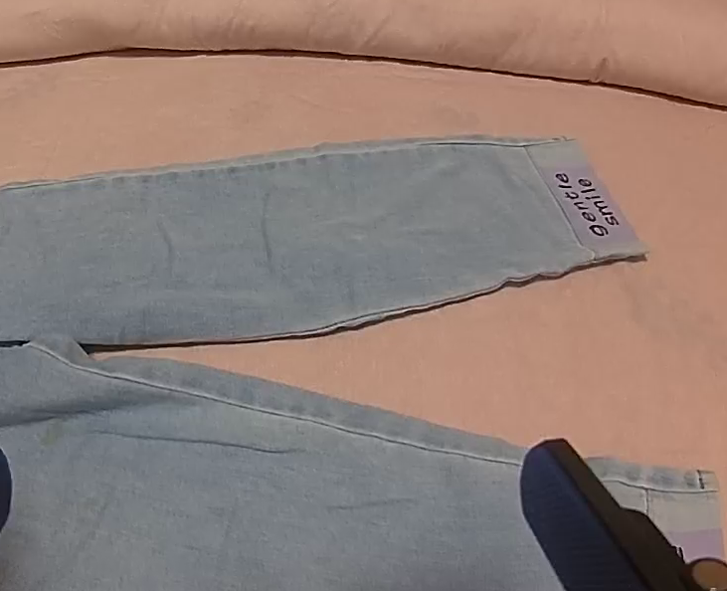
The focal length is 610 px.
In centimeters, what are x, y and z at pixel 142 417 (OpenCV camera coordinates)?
(-12.3, 7.0, 32.3)

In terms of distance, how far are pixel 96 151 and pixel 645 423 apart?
1.502ft

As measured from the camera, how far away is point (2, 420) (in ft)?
1.023

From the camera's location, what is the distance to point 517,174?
1.501 feet

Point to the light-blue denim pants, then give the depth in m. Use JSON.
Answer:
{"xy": [191, 418], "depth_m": 0.326}

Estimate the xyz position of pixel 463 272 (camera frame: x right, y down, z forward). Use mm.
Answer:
(67, -15, 399)

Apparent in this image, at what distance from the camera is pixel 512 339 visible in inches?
14.58

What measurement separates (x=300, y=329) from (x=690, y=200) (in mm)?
339

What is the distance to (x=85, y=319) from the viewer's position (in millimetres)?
358

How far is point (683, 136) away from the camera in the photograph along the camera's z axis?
1.650 ft

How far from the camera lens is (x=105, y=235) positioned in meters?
0.405

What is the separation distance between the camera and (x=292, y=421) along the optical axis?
0.330 meters

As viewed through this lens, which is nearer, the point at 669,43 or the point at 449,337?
the point at 449,337

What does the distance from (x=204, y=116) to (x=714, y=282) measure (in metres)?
0.433

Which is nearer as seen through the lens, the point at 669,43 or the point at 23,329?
the point at 23,329

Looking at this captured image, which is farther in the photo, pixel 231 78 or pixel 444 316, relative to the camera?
pixel 231 78

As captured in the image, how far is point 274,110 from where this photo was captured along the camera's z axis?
1.610 feet

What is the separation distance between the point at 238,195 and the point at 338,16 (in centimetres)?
22.3
